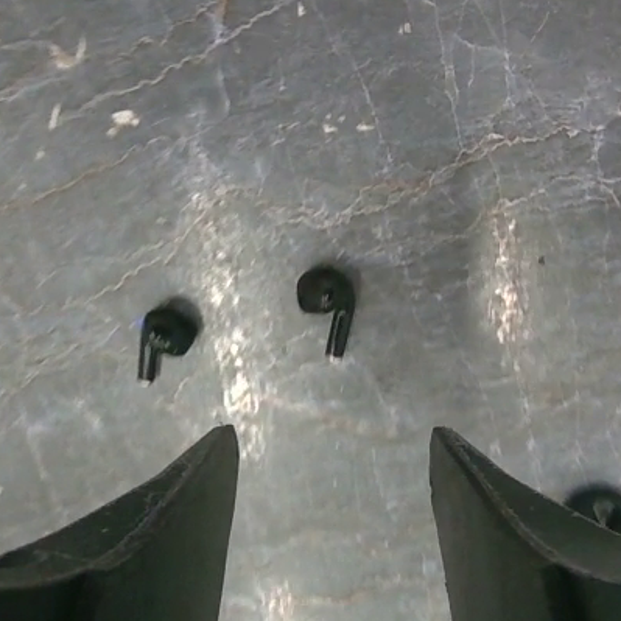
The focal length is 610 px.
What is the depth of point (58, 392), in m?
0.22
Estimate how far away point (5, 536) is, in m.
0.25
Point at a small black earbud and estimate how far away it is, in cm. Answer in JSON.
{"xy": [324, 290], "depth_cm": 19.4}
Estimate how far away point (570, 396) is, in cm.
20.2
